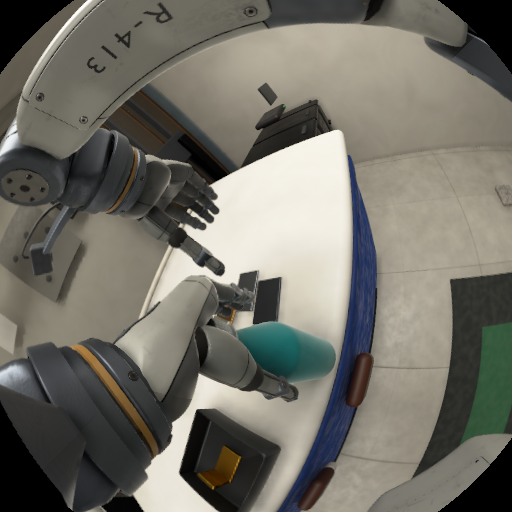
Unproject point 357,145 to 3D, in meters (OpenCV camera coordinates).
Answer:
(1.014, -1.104, 1.477)

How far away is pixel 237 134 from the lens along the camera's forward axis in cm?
177.7

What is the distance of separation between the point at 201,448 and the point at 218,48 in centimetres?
231.8

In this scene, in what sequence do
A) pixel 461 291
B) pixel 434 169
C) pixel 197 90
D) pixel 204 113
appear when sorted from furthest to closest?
pixel 204 113 → pixel 197 90 → pixel 434 169 → pixel 461 291

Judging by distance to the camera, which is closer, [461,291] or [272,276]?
[272,276]

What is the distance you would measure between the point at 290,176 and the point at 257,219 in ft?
0.600

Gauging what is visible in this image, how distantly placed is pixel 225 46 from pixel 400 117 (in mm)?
1647

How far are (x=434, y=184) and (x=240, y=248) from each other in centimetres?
169.9

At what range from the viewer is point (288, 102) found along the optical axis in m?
1.311

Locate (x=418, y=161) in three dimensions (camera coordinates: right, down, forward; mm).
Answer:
(1547, -900, 1166)

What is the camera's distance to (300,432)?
20.2 centimetres

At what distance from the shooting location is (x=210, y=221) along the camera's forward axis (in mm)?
291

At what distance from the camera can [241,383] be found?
95 mm

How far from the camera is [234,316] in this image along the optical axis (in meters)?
0.409

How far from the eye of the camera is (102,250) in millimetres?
1286

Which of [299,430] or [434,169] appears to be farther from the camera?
[434,169]

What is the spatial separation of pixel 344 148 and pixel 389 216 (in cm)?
102.9

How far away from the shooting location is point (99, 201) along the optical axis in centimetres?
9.1

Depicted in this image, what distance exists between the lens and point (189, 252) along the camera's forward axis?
189mm

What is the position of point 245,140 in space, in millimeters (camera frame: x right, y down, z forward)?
(-117, -1282, 1831)

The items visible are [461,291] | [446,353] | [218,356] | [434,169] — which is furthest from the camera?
[434,169]

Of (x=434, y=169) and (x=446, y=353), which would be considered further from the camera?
(x=434, y=169)

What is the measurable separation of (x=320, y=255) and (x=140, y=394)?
0.361 meters
